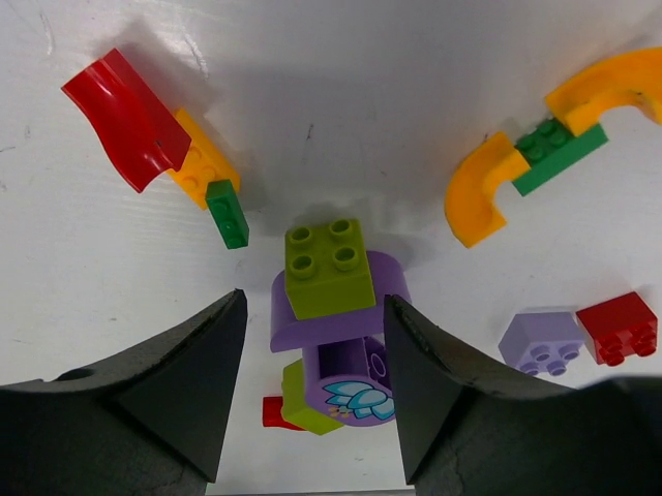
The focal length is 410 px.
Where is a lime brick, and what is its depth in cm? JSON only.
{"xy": [327, 269], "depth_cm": 14.9}
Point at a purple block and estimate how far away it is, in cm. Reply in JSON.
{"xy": [539, 343], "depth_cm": 21.0}
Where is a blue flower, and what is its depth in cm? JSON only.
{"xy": [357, 398], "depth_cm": 20.6}
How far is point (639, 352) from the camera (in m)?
0.217
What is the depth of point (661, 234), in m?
0.186
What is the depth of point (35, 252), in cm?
16.6
